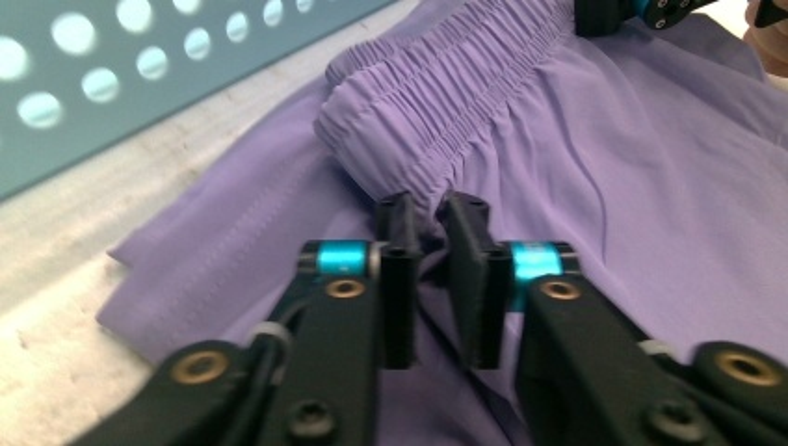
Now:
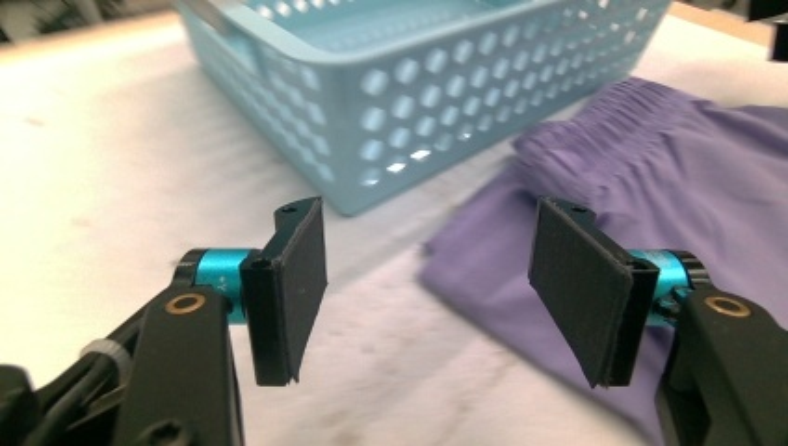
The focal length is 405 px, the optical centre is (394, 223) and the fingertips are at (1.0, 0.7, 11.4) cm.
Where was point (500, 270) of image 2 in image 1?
[242, 290]
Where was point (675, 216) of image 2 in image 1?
[545, 195]
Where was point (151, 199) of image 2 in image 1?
out of view
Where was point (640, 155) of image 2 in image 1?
[505, 103]
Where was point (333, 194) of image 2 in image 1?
out of view
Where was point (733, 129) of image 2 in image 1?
[629, 60]
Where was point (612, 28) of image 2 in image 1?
out of view
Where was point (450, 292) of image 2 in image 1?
[144, 342]
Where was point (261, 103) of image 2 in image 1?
out of view
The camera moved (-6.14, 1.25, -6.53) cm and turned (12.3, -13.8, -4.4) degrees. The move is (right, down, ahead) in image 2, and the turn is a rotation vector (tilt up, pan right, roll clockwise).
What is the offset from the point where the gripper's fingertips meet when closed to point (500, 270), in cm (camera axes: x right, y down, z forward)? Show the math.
Match in image 1: (242, 290)
Lens distortion: small
With the camera's turn undone = (242, 290) rotated by (-12.3, 13.8, 4.4) degrees = (333, 369)
Parallax in x = 333 - 500 = -167 px
Pixels from centre = 333 - 394 = -61 px
Depth = (focal length × move right - pixels from centre × move ahead) / parallax = (405 × (-6.14) - (-61) × (-6.53)) / (-167) = (-2486.7 - 398.33) / (-167) = -2885.03 / (-167) = 17.3 cm
Right of the camera = (x - centre x) × depth / focal length = (500 - 394) × 17.3 / 405 = 4.5 cm
Down from the camera = (y - centre y) × depth / focal length = (270 - 223) × 17.3 / 405 = 2.0 cm
Offset = (right, down, depth) - fingertips = (4.5, 2.0, 17.3) - (1.0, 0.7, 11.4) = (3.5, 1.3, 5.9) cm
If I closed now, would that point be between the fingertips? no
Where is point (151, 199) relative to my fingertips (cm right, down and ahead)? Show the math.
Match in image 1: out of view, so can't triangulate
Depth by eye ≈ 19.8 cm
Right of the camera = (x - centre x) × depth / focal length = (151 - 394) × 19.8 / 405 = -11.9 cm
Down from the camera = (y - centre y) × depth / focal length = (199 - 223) × 19.8 / 405 = -1.2 cm
Offset = (right, down, depth) - fingertips = (-11.9, -1.2, 19.8) - (1.0, 0.7, 11.4) = (-12.9, -1.9, 8.4) cm
If I closed now, would that point be between the fingertips? no
